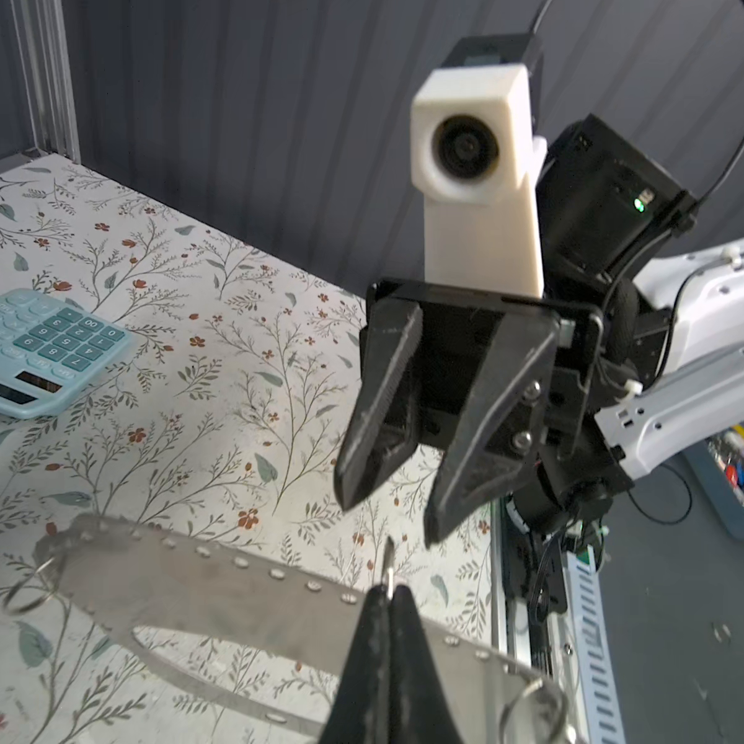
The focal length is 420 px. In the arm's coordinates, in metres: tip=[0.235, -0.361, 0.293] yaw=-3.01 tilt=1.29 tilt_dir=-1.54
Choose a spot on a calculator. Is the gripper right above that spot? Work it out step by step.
Calculator: pixel (16, 358)
Where the gripper would land: below the image
Gap right in the image ≈ -0.254 m
Gap up in the image ≈ 0.243 m
Image right, in the arm's axes = (cos(yaw), sin(yaw)) = (cos(-3.01), sin(-3.01)) = (-0.991, -0.131)
Image up, in the arm's axes = (-sin(yaw), cos(yaw)) = (0.131, -0.991)
Move = gap right · image right + gap up · image up = -0.254 · (-0.991, -0.131) + 0.243 · (0.131, -0.991) = (0.284, -0.208) m
Goal = tip + move = (0.235, -0.361) + (0.284, -0.208) = (0.519, -0.569) m
Distance to move = √(0.284² + (-0.208)²) = 0.352 m
Lined up (within 0.02 m)? 0.352 ≥ 0.02, so no
